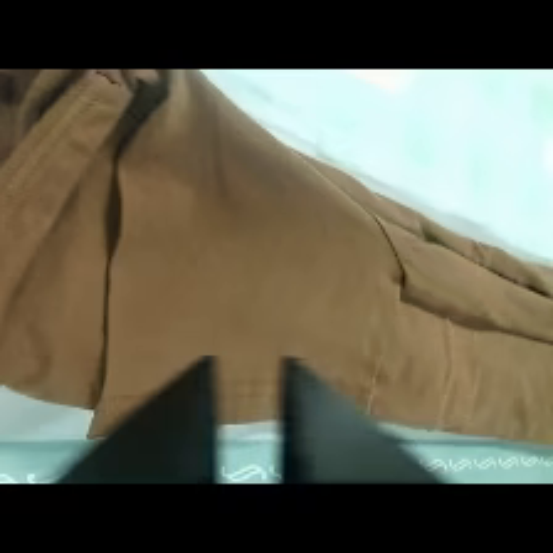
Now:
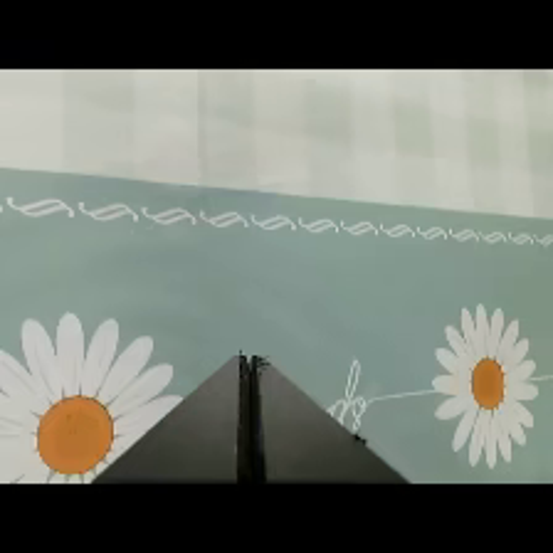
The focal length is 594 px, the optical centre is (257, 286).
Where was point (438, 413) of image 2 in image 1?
out of view
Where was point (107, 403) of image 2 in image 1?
out of view
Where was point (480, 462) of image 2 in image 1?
out of view
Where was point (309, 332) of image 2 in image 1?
out of view
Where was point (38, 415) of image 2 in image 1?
out of view
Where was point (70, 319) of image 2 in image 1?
out of view
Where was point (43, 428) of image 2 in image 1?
out of view
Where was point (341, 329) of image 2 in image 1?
out of view
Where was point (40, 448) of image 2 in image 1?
out of view
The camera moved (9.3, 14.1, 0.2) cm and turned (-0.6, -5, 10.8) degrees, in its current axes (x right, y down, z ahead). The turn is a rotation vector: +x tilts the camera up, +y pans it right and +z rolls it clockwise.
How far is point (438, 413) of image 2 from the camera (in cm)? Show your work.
Match in image 1: out of view, so can't triangulate
Depth by eye ≈ 42.8 cm
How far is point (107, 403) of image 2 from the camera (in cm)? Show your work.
Match in image 1: out of view, so can't triangulate
Depth by eye ≈ 30.5 cm
